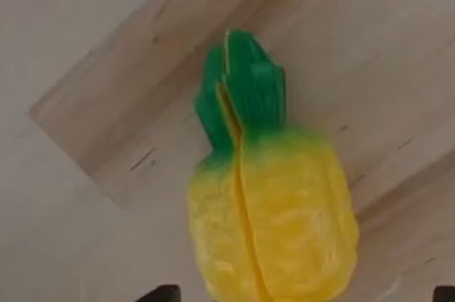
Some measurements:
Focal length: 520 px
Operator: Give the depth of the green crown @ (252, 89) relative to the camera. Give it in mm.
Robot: That's 134 millimeters.
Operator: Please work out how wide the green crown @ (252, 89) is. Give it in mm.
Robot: Best guess: 25 millimeters.
